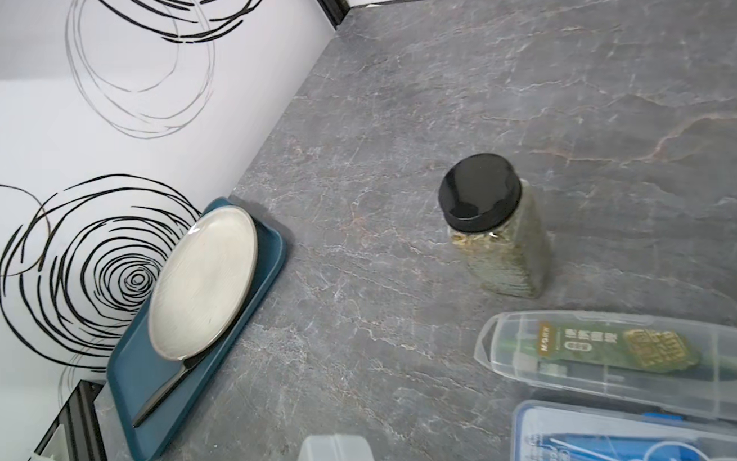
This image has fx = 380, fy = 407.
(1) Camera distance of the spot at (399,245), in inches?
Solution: 14.3 in
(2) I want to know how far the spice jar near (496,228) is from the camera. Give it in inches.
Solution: 8.7 in
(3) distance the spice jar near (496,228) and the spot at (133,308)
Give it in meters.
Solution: 0.596 m
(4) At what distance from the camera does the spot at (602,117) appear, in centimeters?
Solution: 32.7 cm
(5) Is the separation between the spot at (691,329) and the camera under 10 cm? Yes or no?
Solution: no
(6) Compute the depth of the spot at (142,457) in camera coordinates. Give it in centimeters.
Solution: 39.0 cm
